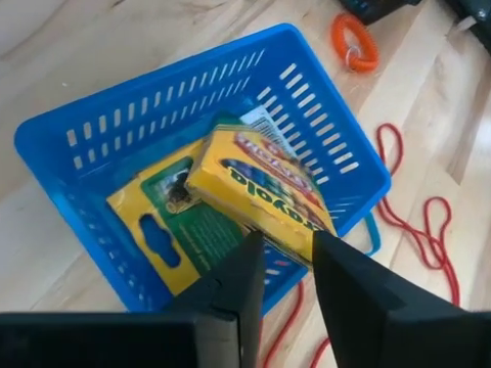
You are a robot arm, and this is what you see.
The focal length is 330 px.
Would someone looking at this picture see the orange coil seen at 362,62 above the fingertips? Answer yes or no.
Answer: Yes
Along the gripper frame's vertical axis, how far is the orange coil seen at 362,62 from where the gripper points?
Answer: 5.9 cm up
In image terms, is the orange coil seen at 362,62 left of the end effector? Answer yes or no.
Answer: No
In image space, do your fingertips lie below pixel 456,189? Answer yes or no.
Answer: Yes
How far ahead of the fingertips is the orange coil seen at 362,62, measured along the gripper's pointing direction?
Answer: 21.4 cm
